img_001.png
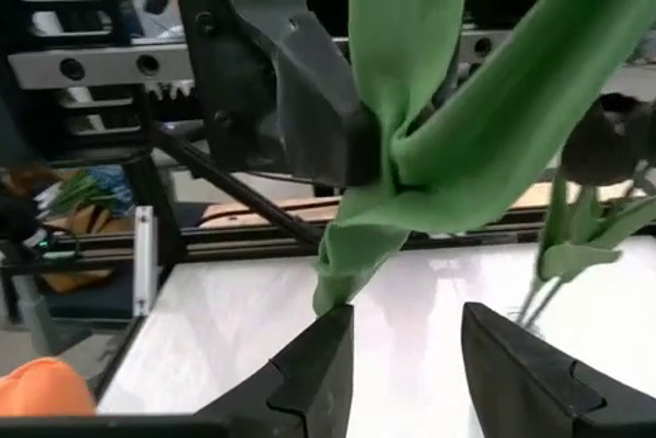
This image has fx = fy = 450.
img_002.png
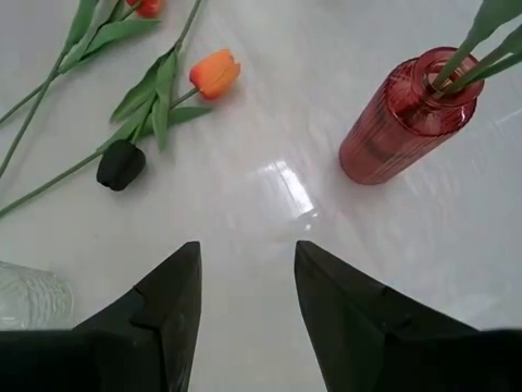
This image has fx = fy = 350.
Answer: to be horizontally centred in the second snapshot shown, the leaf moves right.
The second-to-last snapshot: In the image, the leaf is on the right.
